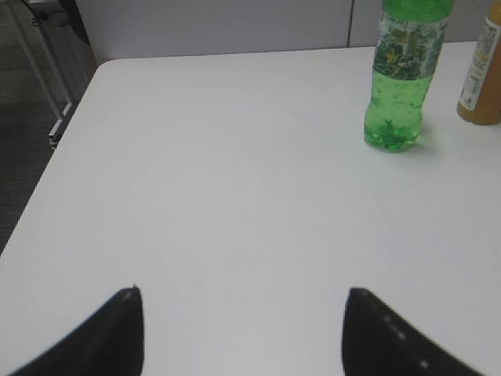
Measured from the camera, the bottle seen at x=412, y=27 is 36.7 cm away.
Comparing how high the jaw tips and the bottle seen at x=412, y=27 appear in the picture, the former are lower.
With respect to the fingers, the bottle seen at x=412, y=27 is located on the right.
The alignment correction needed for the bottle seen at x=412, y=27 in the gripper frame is 14.3 cm right and 8.0 cm up.
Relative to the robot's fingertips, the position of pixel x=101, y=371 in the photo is lower.
